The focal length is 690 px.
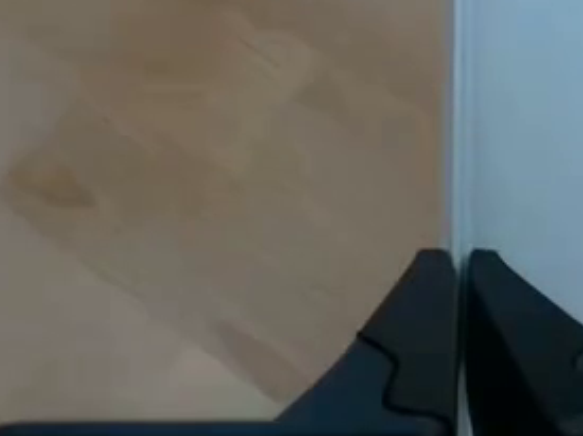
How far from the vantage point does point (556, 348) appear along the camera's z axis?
0.229 feet

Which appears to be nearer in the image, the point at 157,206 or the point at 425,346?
the point at 425,346

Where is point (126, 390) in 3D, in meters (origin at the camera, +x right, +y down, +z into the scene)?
(-0.042, 0.044, 0.190)

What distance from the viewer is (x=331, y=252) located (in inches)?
7.44

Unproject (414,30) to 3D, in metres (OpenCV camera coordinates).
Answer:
(0.037, -0.057, 0.202)

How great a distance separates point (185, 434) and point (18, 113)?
0.660 feet

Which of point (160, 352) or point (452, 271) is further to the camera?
point (160, 352)

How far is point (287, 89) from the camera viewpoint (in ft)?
0.673

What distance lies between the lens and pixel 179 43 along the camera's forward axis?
0.216 meters

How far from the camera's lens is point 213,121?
0.207 m

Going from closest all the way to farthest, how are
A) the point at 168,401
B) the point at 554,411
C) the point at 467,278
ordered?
the point at 554,411 → the point at 467,278 → the point at 168,401

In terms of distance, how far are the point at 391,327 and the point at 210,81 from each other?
0.148 m

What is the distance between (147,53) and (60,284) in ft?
0.238

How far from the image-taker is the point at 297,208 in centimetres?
19.4

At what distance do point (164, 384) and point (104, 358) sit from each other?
0.71 inches

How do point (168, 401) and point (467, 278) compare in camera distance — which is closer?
point (467, 278)

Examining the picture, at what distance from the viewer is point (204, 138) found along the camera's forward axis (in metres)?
0.206

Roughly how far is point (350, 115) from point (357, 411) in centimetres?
14.6

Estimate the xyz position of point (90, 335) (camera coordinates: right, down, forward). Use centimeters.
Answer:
(-5.3, 3.1, 19.6)

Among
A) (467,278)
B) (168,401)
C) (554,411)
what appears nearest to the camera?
(554,411)

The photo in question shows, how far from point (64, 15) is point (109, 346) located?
0.106m

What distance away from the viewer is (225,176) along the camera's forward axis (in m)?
0.201

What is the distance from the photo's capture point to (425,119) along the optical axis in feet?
0.636
